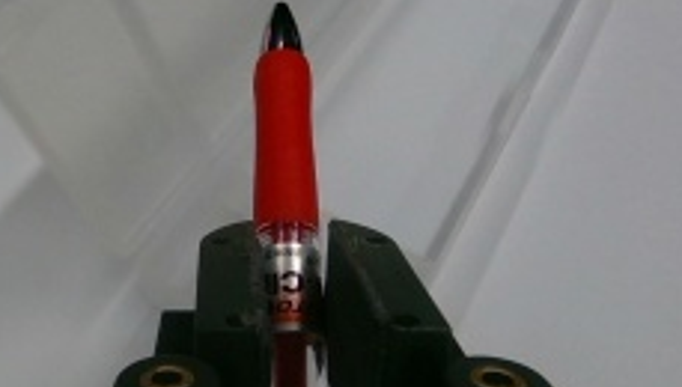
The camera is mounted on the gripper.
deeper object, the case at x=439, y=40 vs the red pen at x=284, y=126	the case
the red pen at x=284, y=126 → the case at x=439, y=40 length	17.0 centimetres
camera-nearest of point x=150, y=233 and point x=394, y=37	point x=150, y=233
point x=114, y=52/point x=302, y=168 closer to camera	point x=302, y=168
